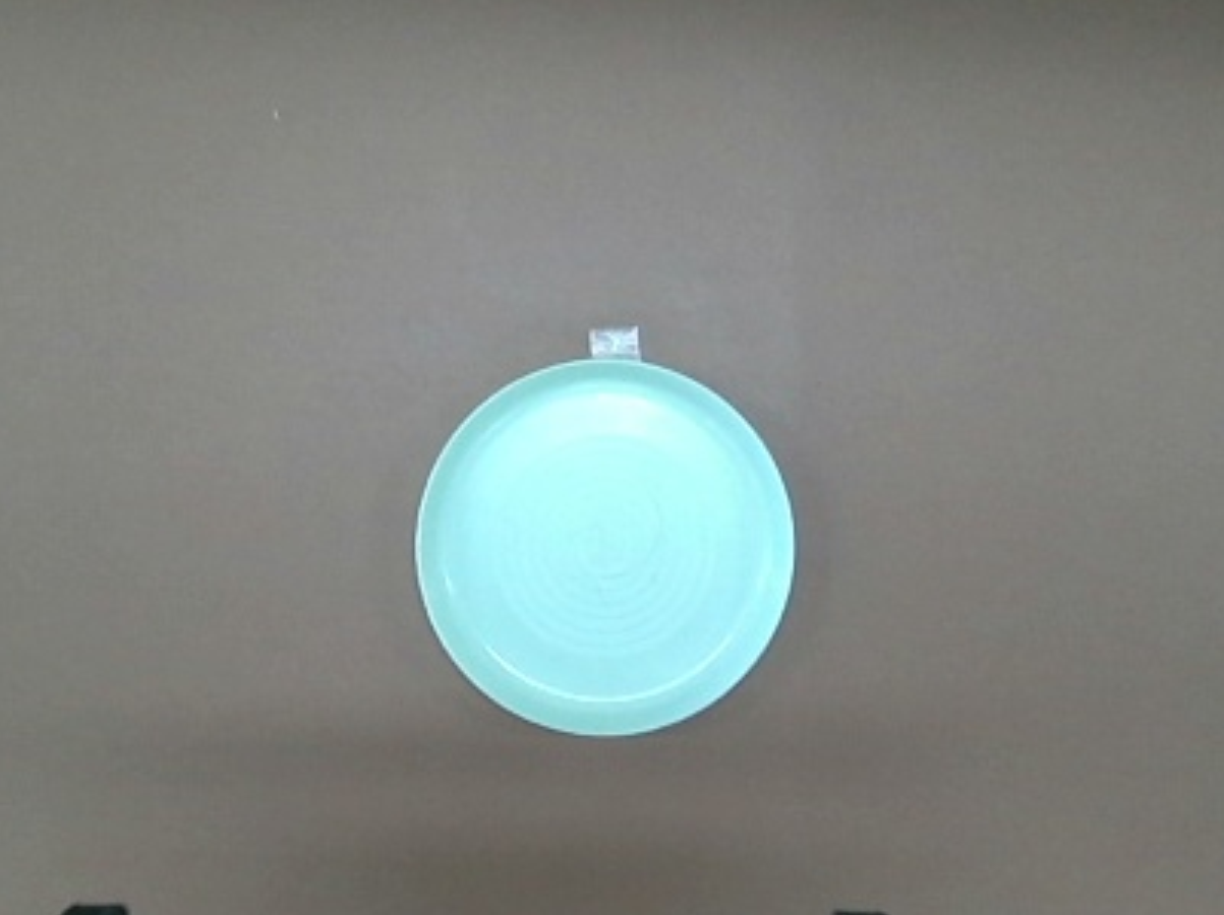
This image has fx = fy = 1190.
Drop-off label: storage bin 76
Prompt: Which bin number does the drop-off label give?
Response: The label gives bin number 76.

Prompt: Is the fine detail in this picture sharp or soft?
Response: Soft

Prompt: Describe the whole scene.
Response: A round, pale turquoise plate with faint concentric rings sits on a plain grey-brown surface. A small silvery piece pokes out from behind its top edge, and dark tips show at the bottom edge of the photo.

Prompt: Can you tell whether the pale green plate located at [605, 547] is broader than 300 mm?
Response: No.

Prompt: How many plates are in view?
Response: One plate

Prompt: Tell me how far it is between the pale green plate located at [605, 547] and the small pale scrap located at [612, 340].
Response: Straight line: 104 mm.

